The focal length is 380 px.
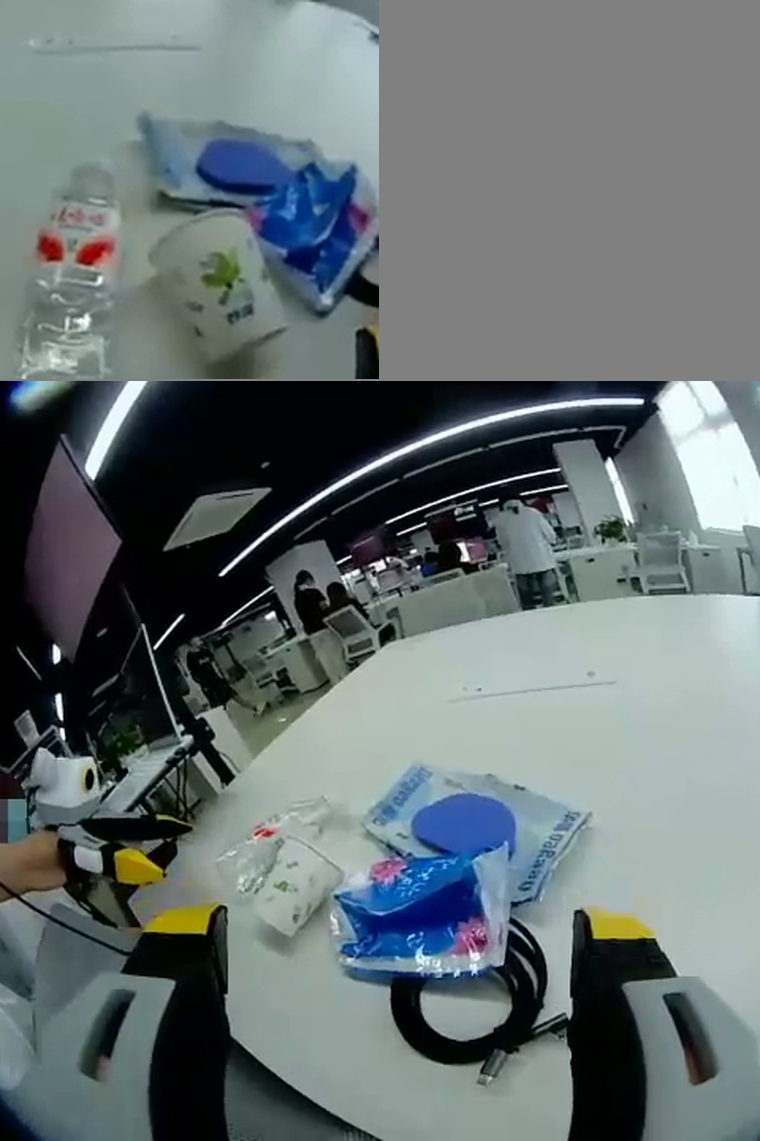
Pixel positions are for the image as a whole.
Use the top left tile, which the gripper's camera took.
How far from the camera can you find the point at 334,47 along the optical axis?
0.983m

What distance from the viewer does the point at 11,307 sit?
217mm

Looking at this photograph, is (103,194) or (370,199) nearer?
(103,194)

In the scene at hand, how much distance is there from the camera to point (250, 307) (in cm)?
20.8

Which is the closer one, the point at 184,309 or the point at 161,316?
the point at 184,309

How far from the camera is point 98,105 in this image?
0.414 metres

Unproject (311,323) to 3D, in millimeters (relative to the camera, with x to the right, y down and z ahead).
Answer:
(97, 104, 278)

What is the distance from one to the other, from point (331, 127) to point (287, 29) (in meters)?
0.535

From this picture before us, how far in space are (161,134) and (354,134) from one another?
0.352m

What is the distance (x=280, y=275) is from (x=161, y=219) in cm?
10.9

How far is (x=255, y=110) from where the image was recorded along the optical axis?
515 mm

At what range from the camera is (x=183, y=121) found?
40.8 cm

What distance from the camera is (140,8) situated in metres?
0.739

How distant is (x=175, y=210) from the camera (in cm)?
32.7

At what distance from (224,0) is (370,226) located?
89.5 centimetres

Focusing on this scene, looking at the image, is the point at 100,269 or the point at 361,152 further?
the point at 361,152

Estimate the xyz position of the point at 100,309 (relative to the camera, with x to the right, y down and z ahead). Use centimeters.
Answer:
(-4.5, 6.3, 18.9)
